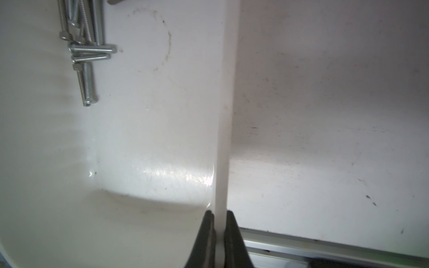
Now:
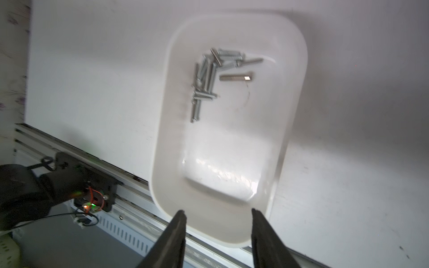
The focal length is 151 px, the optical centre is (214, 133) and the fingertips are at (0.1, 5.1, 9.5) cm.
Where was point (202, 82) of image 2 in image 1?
[81, 27]
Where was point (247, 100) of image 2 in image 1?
[169, 48]
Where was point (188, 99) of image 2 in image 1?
[67, 65]
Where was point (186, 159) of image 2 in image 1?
[95, 169]
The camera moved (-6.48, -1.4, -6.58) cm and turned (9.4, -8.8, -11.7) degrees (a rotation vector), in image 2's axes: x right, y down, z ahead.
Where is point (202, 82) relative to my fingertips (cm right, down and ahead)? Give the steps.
Match in image 1: (81, 27)
Lens distortion: small
Without the rotation = (81, 27) rotated by (-9.4, 8.8, 11.7) degrees = (144, 51)
Parallax in x = 144 − 202 = -58 px
Pixels from centre = 144 − 214 = -70 px
Depth = (focal length × move right − pixels from centre × move ahead) ÷ parallax = (151 × (-6.48) − (-70) × (-6.58)) ÷ (-58) = (-978.48 − 460.6) ÷ (-58) = -1439.08 ÷ (-58) = 24.8 cm
Right of the camera ≈ -2.0 cm
Down from the camera ≈ -7.8 cm
From the fingertips = (right, down, depth) − fingertips = (-2.0, -7.8, 24.8) − (0.1, 5.1, 9.5) = (-2.1, -12.9, 15.3) cm
Between the fingers? no
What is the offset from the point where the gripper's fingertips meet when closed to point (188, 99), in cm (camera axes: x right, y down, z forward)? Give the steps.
Match in image 1: (67, 65)
Lens distortion: small
Without the rotation = (67, 65) rotated by (-9.4, 8.8, 11.7) degrees = (125, 78)
Parallax in x = 125 − 188 = -63 px
Pixels from centre = 125 − 214 = -89 px
Depth = (focal length × move right − pixels from centre × move ahead) ÷ parallax = (151 × (-6.48) − (-89) × (-6.58)) ÷ (-63) = (-978.48 − 585.62) ÷ (-63) = -1564.1 ÷ (-63) = 24.8 cm
Right of the camera ≈ -4.2 cm
Down from the camera ≈ -5.3 cm
From the fingertips = (right, down, depth) − fingertips = (-4.2, -5.3, 24.8) − (0.1, 5.1, 9.5) = (-4.3, -10.4, 15.3) cm
Between the fingers? no
